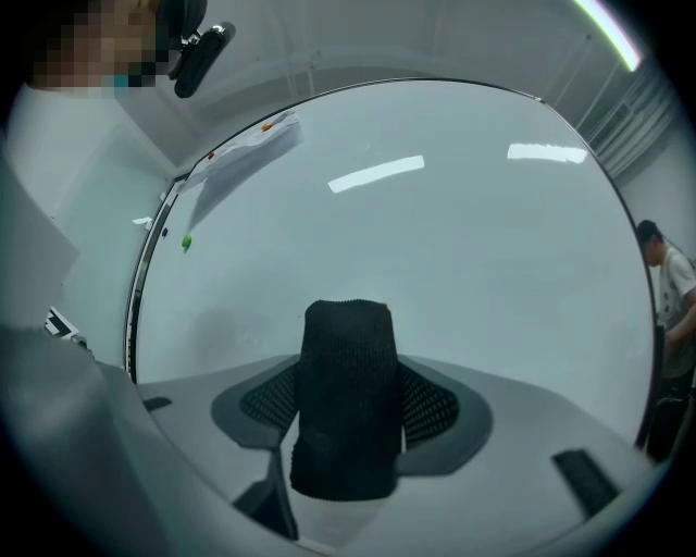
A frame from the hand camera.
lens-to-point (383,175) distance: 15 cm.
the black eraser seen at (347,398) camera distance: 7 cm.
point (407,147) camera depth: 16 cm.
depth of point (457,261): 11 cm.
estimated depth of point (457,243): 11 cm.
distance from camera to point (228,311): 16 cm.
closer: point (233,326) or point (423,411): Point (423,411).
